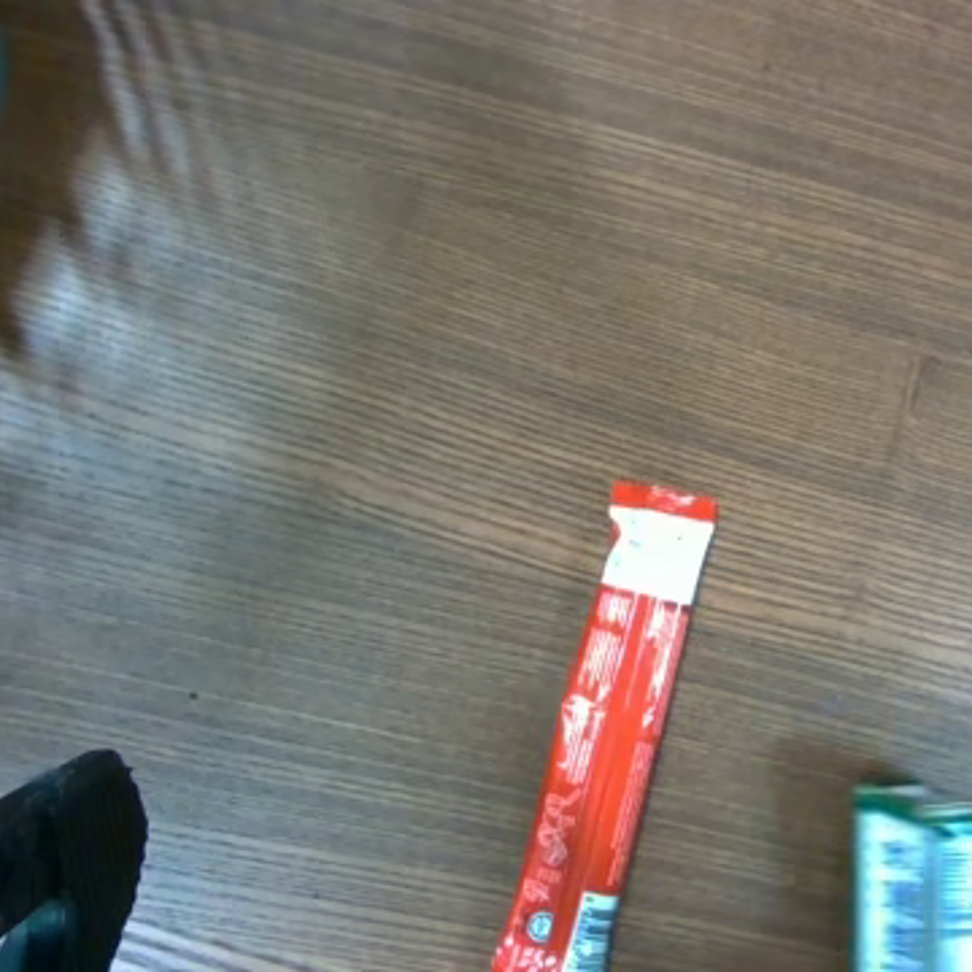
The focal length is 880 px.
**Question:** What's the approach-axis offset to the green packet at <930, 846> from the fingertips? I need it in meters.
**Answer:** 0.096 m

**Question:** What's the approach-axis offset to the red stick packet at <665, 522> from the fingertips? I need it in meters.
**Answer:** 0.152 m

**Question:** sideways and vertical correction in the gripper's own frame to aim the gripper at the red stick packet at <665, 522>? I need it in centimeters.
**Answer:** 2.5 cm right, then 4.8 cm down

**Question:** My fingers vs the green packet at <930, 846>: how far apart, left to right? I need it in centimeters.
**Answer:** 9.4 cm right

